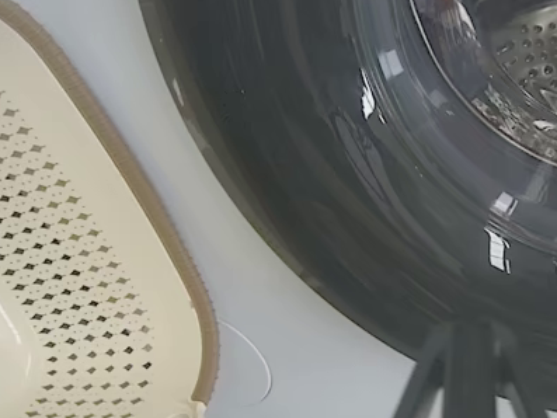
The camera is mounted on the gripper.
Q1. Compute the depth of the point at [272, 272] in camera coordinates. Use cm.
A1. Roughly 48 centimetres

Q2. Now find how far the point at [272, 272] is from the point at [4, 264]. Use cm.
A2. Roughly 18 centimetres

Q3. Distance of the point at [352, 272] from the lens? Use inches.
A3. Roughly 15 inches

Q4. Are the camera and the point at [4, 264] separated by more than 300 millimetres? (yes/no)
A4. Yes

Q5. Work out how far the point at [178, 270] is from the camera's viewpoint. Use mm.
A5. Roughly 489 millimetres

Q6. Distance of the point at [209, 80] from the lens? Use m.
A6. Roughly 0.37 metres

